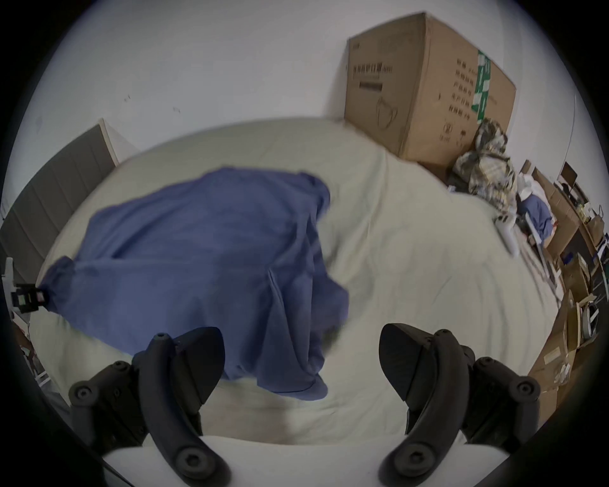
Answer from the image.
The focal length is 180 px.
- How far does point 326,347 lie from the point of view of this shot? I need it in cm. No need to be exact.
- 15 cm
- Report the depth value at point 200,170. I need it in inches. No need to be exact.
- 15 in
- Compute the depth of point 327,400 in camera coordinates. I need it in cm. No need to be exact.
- 12 cm
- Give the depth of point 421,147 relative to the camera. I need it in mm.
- 416 mm
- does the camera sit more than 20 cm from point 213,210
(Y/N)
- Y
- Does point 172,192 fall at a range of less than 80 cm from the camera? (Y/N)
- Y
